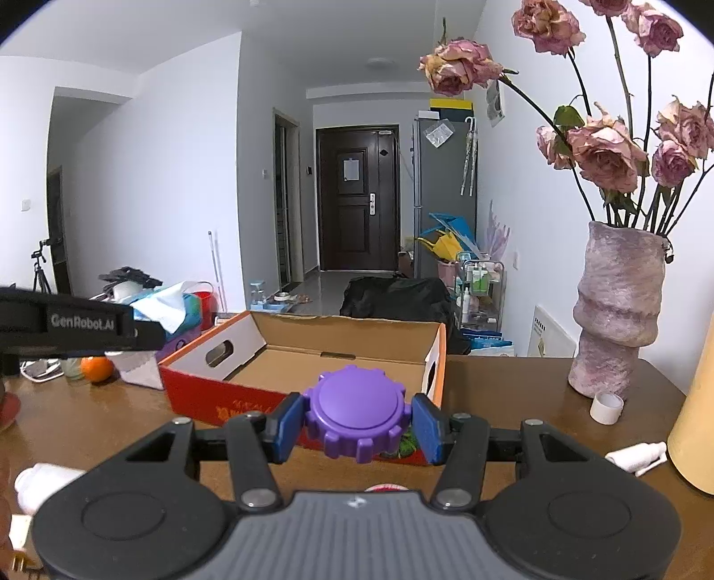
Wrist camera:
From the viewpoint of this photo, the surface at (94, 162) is 97.2in away.
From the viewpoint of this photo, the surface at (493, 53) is 58.8in away.
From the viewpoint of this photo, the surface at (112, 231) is 106.4in away.
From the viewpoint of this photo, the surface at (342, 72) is 127.5in away.
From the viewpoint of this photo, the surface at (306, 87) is 144.3in away.
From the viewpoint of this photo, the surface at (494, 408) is 15.2in away.
